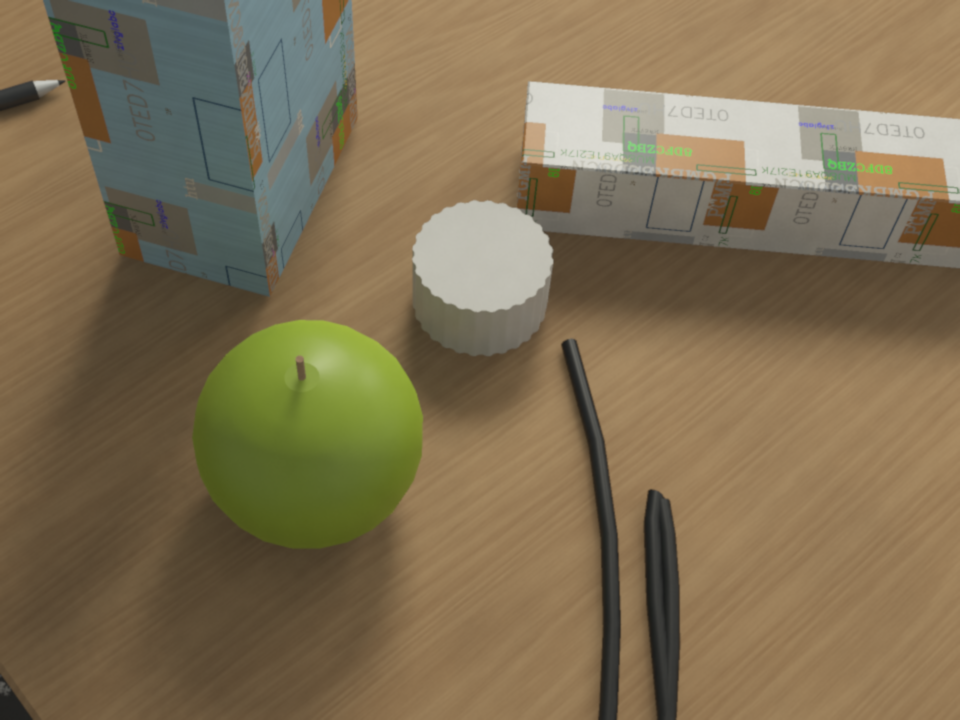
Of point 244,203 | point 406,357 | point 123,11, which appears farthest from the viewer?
point 406,357

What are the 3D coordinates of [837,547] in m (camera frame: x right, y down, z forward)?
(0.123, 0.065, 0.457)

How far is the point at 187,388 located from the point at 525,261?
13.1 cm

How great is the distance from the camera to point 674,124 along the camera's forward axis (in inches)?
20.07

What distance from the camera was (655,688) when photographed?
423 millimetres

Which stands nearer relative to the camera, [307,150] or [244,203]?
[244,203]

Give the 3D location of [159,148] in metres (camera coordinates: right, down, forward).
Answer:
(-0.109, -0.072, 0.450)

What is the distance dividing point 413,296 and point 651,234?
0.326 feet

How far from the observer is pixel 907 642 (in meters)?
0.439

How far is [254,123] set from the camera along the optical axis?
0.436m

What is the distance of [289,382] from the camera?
0.404 m

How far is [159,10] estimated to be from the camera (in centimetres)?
39.5

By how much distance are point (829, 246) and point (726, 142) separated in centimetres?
6.0

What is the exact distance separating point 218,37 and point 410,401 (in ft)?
0.413

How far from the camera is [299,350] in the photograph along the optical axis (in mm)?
412

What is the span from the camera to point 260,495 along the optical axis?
0.403 metres

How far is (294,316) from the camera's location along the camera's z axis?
1.644ft

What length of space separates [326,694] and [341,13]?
0.247m

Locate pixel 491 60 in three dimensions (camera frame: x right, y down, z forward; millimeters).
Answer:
(5, -131, 580)

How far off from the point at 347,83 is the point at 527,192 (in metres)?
0.087

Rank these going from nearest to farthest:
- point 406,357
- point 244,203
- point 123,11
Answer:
point 123,11
point 244,203
point 406,357

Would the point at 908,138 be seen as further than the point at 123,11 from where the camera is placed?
Yes

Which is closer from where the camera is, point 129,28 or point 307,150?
point 129,28
